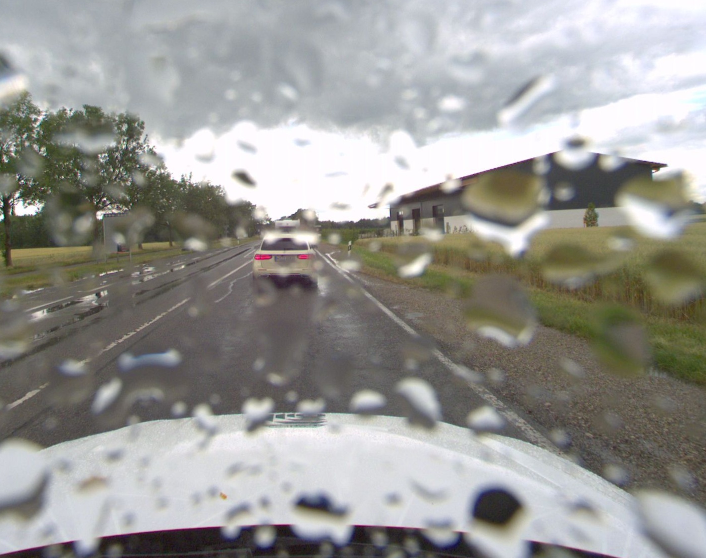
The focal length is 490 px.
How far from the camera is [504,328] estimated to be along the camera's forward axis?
8305mm

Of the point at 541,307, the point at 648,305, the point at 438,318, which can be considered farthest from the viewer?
the point at 648,305

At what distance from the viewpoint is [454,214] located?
74449 millimetres

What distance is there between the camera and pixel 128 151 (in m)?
39.1

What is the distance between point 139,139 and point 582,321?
136 feet

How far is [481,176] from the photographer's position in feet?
210

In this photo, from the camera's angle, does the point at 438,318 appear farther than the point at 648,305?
No

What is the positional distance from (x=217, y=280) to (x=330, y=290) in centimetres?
442

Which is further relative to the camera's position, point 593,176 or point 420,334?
point 593,176

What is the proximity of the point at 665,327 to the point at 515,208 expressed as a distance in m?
59.5

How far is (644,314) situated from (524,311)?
6.93ft

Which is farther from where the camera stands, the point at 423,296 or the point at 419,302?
the point at 423,296

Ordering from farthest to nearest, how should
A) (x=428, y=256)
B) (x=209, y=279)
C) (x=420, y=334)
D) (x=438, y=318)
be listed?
(x=428, y=256), (x=209, y=279), (x=438, y=318), (x=420, y=334)

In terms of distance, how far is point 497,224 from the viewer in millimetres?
64835

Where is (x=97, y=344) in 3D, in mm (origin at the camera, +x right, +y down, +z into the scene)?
(-3598, 926, 6484)

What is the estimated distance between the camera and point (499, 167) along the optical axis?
63.2m

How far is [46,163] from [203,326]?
25843 mm

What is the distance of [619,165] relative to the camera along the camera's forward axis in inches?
2599

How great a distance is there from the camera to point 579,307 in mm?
10013

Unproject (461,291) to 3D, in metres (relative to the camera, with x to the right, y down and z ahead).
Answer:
(2.50, 0.26, 12.32)

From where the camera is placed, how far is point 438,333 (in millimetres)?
7773

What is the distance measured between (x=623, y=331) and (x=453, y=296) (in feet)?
14.7

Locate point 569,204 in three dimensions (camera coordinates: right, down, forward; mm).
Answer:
(26696, -9516, 65784)
